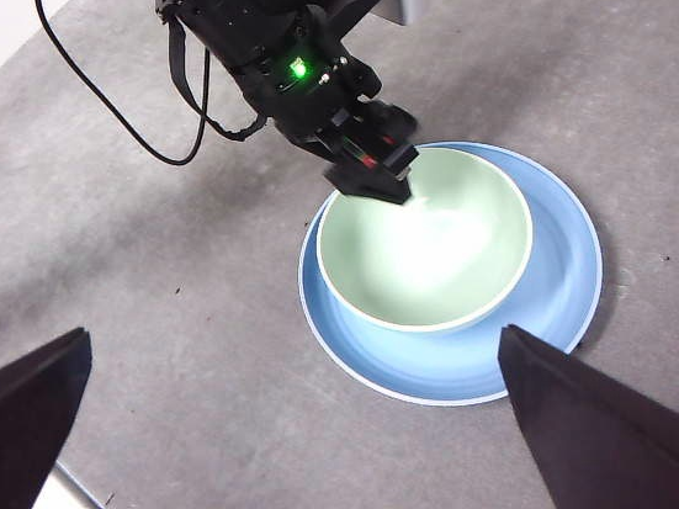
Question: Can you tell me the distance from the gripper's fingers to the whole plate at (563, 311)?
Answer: roughly 0.292 m

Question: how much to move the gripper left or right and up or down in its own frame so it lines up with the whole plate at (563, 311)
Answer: 0.172 m to the right, then 0.117 m down

